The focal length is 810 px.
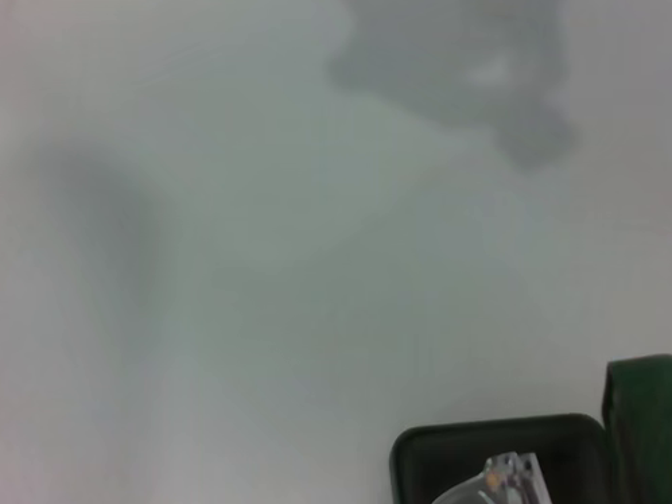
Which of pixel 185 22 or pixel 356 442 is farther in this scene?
pixel 185 22

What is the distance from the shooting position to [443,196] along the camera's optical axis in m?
0.312

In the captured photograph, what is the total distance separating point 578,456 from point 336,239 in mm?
113

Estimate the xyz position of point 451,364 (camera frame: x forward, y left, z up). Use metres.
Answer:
(0.285, -0.040, -0.039)

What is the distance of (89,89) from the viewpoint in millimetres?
322

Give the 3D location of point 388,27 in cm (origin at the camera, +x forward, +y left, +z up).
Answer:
(34.2, -2.2, 9.3)

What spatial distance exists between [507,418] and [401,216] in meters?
0.083

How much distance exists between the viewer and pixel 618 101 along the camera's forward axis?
0.333 meters

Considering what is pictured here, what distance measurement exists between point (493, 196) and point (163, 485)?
15.9 centimetres

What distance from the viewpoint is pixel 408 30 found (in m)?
0.342

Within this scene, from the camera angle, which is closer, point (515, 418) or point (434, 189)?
point (515, 418)

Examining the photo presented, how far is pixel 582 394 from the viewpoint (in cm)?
28.3

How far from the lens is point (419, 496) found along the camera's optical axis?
24.7cm

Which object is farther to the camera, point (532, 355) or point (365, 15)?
point (365, 15)

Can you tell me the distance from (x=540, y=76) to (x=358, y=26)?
0.253 ft

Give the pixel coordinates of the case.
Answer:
(647,448)

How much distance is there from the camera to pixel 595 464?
0.246 meters

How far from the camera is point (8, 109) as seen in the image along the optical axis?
0.317 meters
